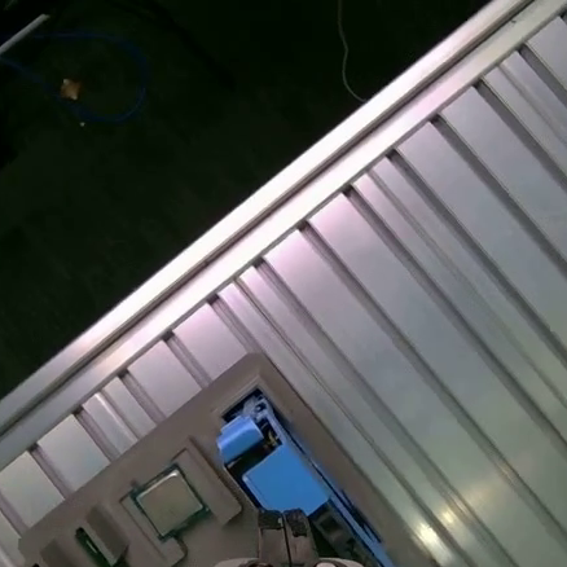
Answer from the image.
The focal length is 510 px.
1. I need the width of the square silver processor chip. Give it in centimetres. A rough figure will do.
approximately 3 cm
